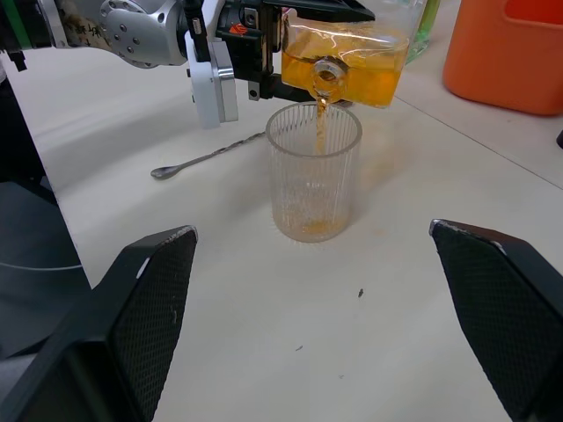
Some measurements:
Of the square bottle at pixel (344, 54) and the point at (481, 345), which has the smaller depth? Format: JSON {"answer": "point at (481, 345)"}
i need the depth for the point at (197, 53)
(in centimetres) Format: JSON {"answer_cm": 20.8}
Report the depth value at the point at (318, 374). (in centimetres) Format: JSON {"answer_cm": 21.7}
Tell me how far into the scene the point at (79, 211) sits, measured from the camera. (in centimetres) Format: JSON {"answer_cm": 30.9}
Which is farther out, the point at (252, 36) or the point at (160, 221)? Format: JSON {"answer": "point at (160, 221)"}
